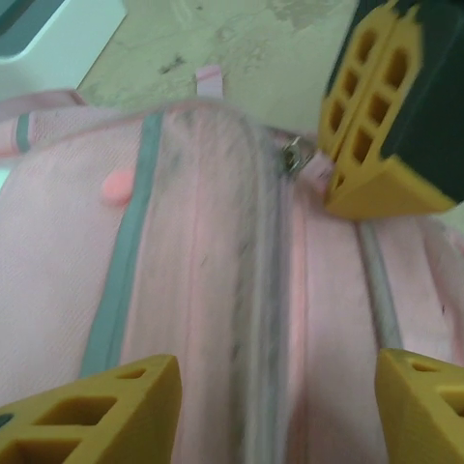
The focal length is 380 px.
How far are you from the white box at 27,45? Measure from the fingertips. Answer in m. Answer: 0.398
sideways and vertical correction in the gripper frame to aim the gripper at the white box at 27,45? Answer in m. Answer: 0.233 to the left, 0.073 up
